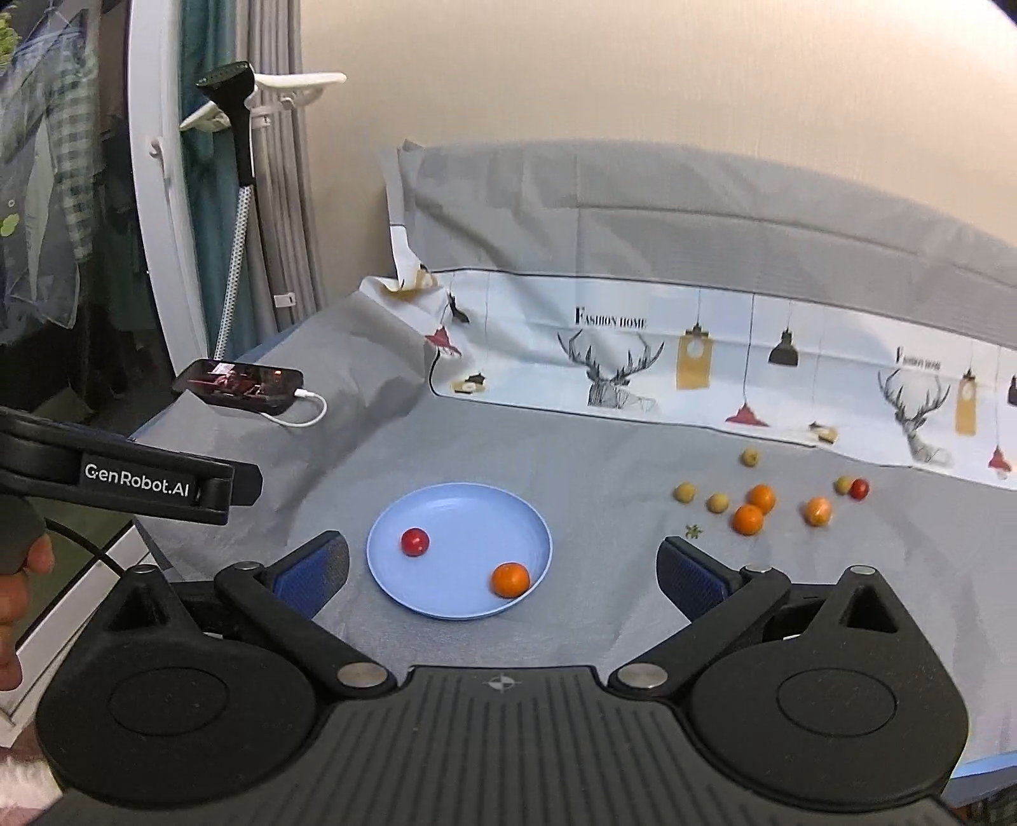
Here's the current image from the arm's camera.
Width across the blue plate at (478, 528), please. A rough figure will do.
Close to 20 cm.
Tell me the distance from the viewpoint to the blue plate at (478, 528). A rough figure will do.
54 cm from the camera.
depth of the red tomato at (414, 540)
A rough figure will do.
It's about 50 cm away.
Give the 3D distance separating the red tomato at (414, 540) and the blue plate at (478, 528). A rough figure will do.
Looks like 8 cm.
